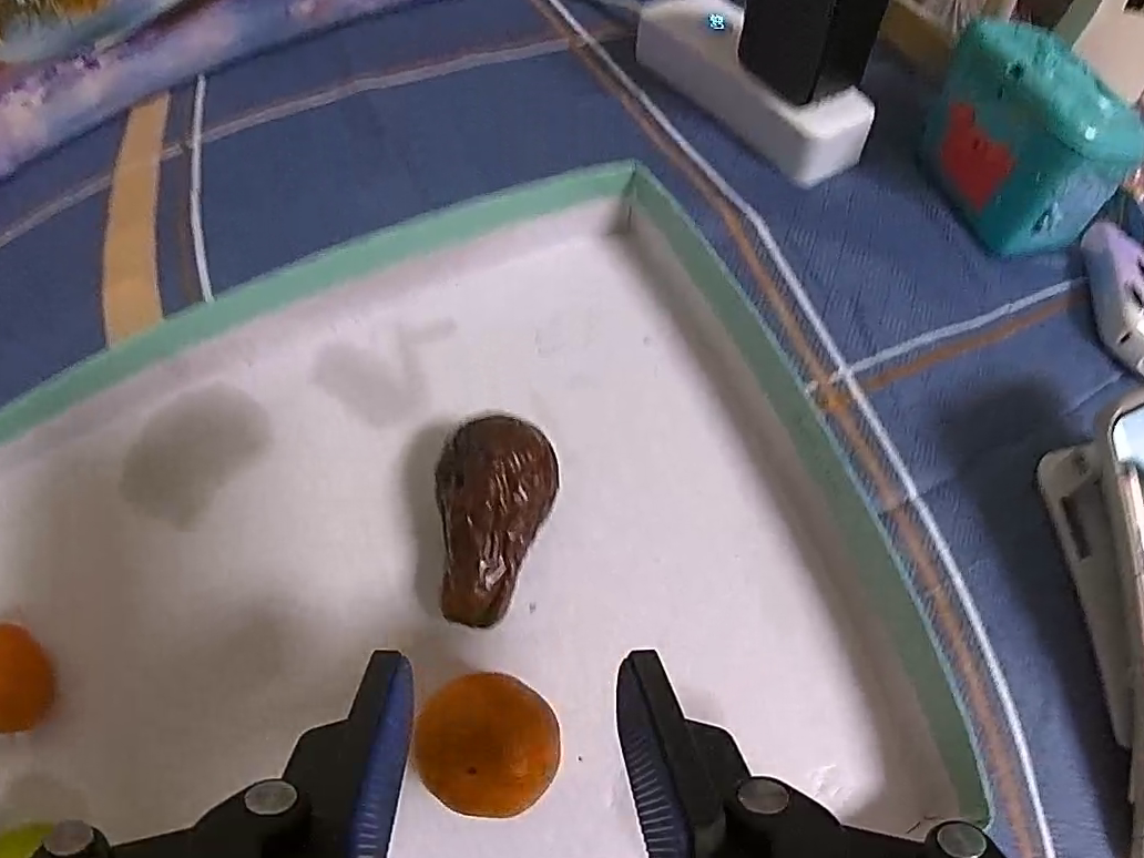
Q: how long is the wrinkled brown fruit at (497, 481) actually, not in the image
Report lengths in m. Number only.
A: 0.053
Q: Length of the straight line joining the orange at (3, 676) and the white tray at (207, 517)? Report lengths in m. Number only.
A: 0.086
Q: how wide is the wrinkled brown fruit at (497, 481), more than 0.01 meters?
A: yep
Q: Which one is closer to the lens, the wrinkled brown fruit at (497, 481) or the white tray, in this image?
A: wrinkled brown fruit
